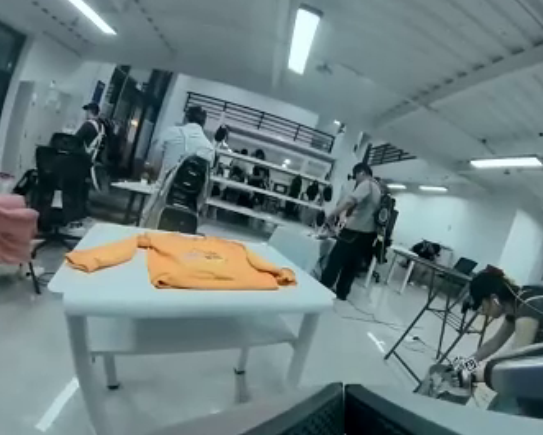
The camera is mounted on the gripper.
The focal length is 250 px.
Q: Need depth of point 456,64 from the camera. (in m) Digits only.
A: 1.907
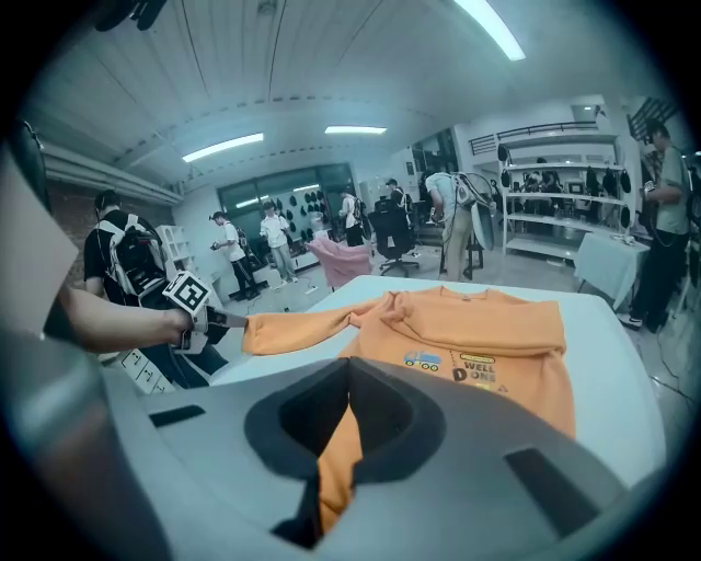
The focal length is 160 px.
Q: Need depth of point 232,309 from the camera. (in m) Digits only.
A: 2.729
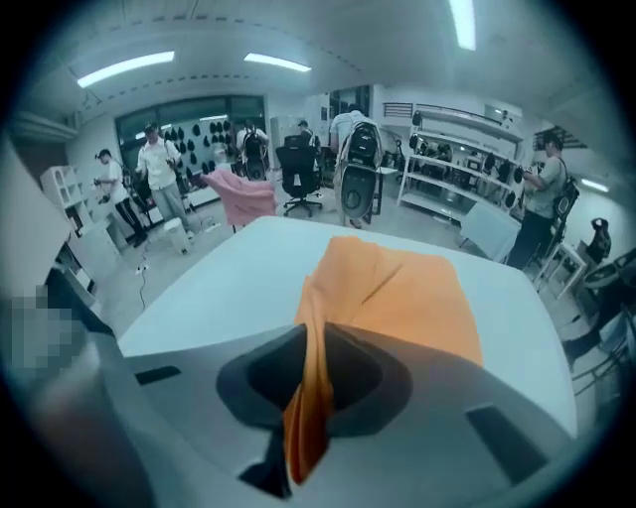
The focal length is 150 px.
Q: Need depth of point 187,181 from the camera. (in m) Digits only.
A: 2.523
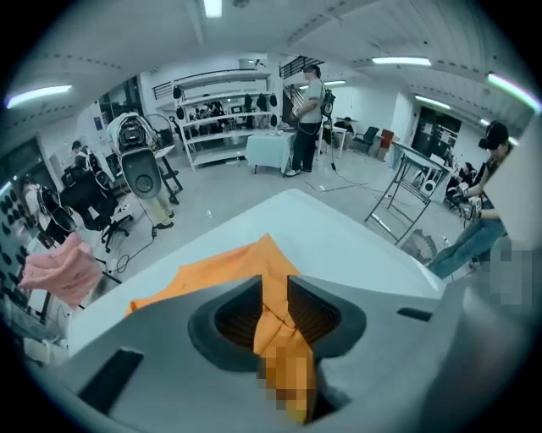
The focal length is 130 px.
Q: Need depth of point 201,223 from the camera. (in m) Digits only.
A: 1.361
